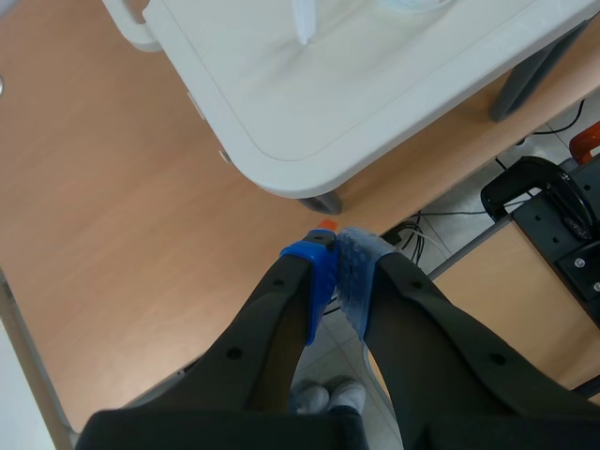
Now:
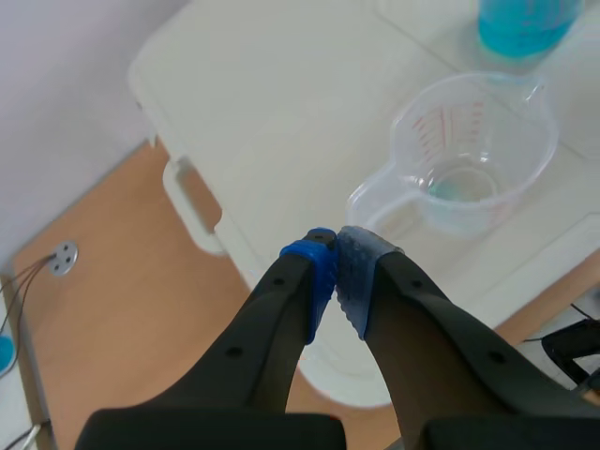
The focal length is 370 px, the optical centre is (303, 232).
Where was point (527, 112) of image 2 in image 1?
out of view
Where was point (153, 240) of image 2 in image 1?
[90, 71]
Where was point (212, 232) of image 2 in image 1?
[141, 21]
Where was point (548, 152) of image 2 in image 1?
out of view
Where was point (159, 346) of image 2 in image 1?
[103, 182]
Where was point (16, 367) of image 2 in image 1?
out of view
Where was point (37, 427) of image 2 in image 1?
out of view
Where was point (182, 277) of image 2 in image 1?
[124, 112]
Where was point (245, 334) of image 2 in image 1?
on the gripper
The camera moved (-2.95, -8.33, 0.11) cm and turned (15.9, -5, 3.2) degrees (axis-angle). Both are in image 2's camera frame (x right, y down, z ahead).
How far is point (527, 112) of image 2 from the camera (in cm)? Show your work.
Match in image 1: out of view, so can't triangulate
Estimated depth ~ 30.1 cm
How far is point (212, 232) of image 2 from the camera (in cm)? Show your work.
Match in image 1: (141, 21)
Lens distortion: small
With the camera's turn undone = (141, 21) rotated by (-15.9, 5, -3.2) degrees = (185, 152)
Disparity in y = 152 - 232 = -80 px
Pixels from centre = 152 - 232 = -80 px
Depth = (focal length * move down - pixels from centre * move ahead) / disparity = (370 * (-8.33) - (-80) * 0.11) / (-80) = (-3082.1 - (-8.8)) / (-80) = -3073.3 / (-80) = 38.4 cm
